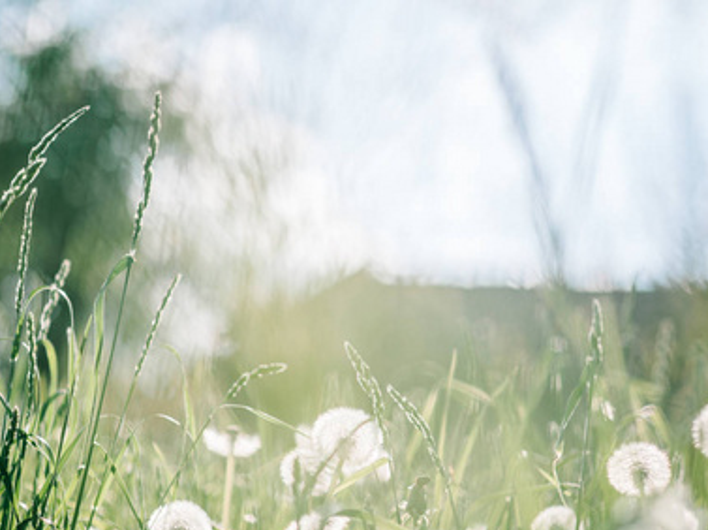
**What distance is the white dandelion puff at (639, 468) from the camera at?
a) 74.0 centimeters
b) 157.2 centimeters
c) 334.0 centimeters
d) 34.9 centimeters**
a

